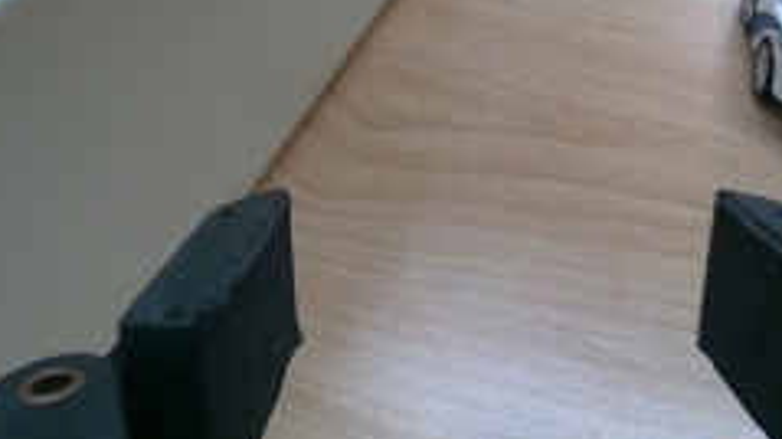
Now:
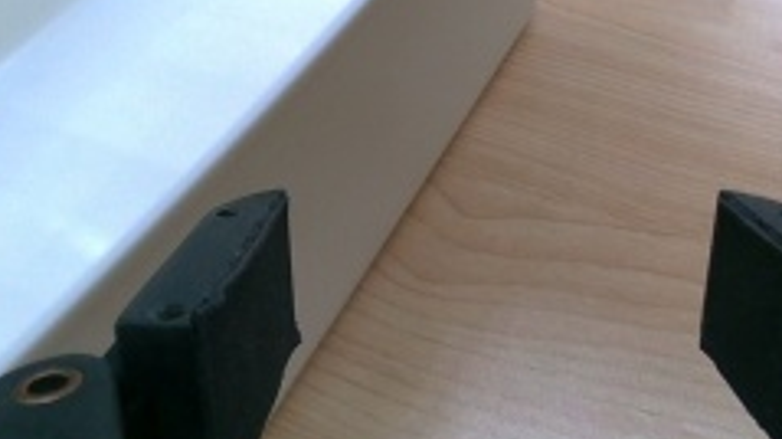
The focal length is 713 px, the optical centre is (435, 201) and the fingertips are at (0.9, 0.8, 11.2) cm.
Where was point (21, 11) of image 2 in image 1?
out of view
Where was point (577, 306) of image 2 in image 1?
[484, 218]
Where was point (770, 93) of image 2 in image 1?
out of view
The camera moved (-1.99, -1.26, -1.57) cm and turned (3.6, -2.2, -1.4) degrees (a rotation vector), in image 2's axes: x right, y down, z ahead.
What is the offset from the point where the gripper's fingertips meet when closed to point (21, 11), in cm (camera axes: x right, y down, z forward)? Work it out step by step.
In image 1: out of view, so can't triangulate
Depth by eye: about 27.7 cm
Right of the camera: about -16.3 cm
Down from the camera: about -7.5 cm
From the fingertips = (right, down, depth) - fingertips = (-16.3, -7.5, 27.7) - (0.9, 0.8, 11.2) = (-17.2, -8.3, 16.5) cm
Is that point where the fingertips would close? no
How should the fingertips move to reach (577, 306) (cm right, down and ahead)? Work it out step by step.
In image 1: (484, 218)
Lens distortion: small
Without the rotation = (484, 218) rotated by (-3.6, 2.2, 1.4) degrees = (511, 265)
Parallax in x = 511 - 577 = -66 px
Pixels from centre = 511 - 435 = 76 px
Depth = (focal length * move right - pixels from centre * move ahead) / parallax = (713 * (-1.99) - 76 * (-1.57)) / (-66) = (-1418.87 - (-119.32)) / (-66) = -1299.55 / (-66) = 19.7 cm
Right of the camera = (x - centre x) * depth / focal length = (577 - 435) * 19.7 / 713 = 3.9 cm
Down from the camera = (y - centre y) * depth / focal length = (306 - 201) * 19.7 / 713 = 2.9 cm
From the fingertips = (right, down, depth) - fingertips = (3.9, 2.9, 19.7) - (0.9, 0.8, 11.2) = (3.0, 2.1, 8.5) cm
Is that point where the fingertips would close? no
